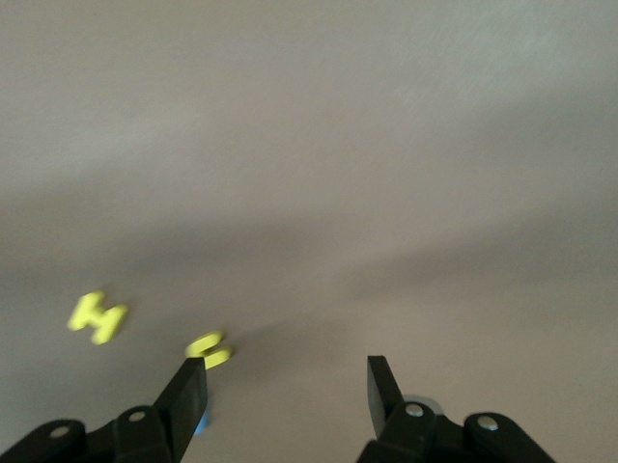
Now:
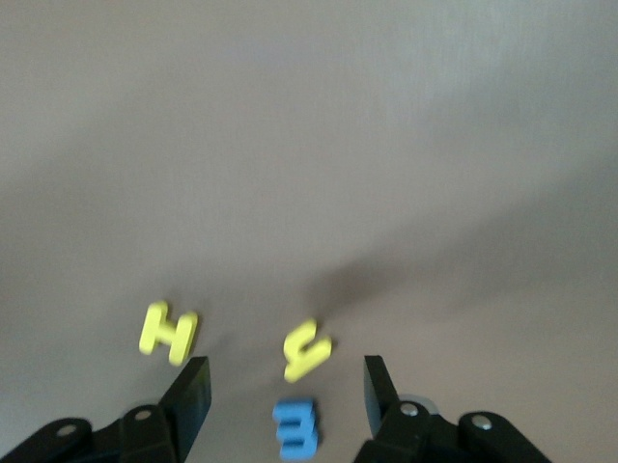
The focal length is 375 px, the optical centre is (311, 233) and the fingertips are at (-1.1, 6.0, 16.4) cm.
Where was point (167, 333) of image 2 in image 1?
[97, 317]
